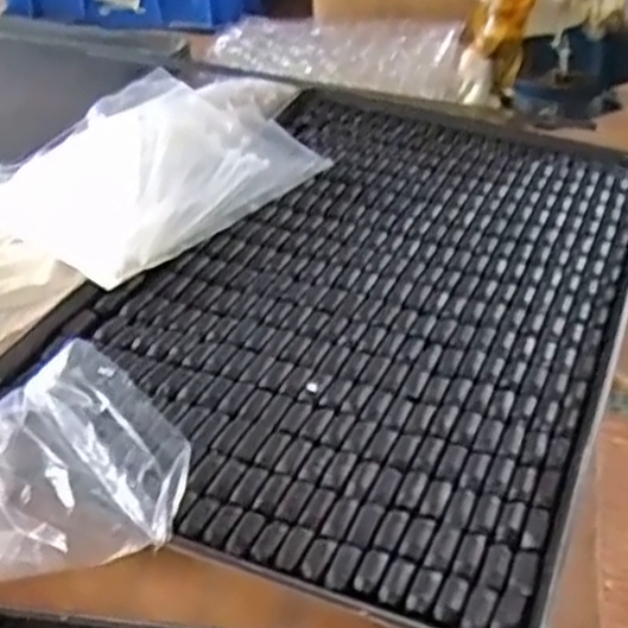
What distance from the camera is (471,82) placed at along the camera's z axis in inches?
42.04

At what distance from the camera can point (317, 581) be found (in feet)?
1.601

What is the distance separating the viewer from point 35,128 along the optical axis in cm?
103.8

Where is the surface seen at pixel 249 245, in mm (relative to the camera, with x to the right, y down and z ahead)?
(-54, -59, 749)

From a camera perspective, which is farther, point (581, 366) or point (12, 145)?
point (12, 145)

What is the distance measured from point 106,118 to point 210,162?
0.433 ft

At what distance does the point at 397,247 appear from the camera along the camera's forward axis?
75.0 cm

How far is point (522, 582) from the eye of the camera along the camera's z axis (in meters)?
0.485

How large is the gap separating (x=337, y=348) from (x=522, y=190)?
30.5cm

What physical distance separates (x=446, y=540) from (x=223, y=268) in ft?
1.022

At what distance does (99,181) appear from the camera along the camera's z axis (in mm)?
777

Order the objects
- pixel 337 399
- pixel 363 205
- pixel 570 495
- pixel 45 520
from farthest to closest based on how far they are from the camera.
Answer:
pixel 363 205 > pixel 337 399 > pixel 570 495 > pixel 45 520

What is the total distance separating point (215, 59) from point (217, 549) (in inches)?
30.97

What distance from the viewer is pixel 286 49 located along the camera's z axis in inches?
44.09

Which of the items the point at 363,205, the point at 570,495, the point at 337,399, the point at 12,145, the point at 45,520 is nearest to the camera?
the point at 45,520

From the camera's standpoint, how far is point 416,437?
56.9 centimetres

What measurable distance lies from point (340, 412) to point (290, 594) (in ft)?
0.471

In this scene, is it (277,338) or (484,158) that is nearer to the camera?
(277,338)

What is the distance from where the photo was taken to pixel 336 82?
107.2 cm

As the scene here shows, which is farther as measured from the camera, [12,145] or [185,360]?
[12,145]

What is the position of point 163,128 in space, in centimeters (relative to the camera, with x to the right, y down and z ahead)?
(-13.9, -17.1, 81.0)

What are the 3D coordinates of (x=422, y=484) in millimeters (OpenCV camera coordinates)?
(65, 103, 538)

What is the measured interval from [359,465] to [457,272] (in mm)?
228
